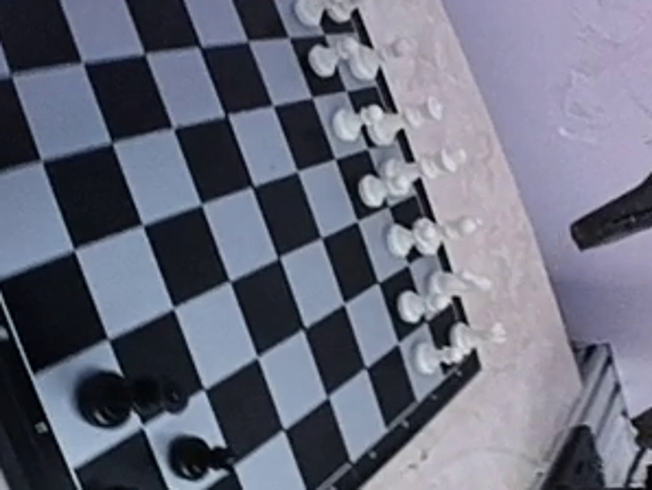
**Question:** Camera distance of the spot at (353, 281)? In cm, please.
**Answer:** Around 36.0 centimeters.

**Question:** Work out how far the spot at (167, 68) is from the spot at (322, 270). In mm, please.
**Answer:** About 111 millimeters apart.

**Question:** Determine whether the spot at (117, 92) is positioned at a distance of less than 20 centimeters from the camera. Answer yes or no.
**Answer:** no

